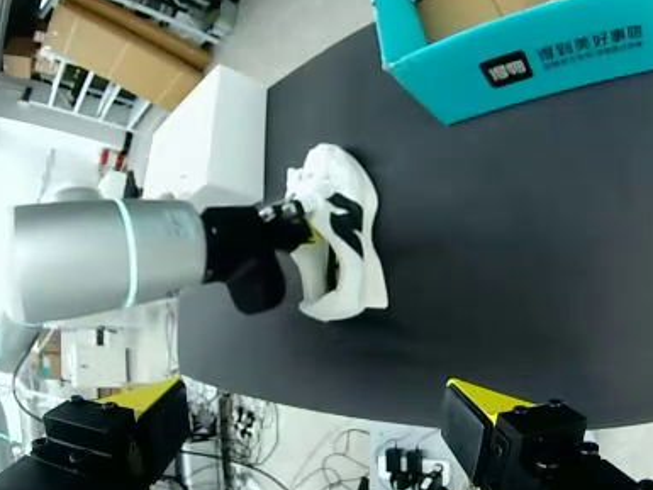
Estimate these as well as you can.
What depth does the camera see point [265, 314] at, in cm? 67.8 cm
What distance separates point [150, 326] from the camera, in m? 3.058 m
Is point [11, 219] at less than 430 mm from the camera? Yes
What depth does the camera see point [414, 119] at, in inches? 20.4 in
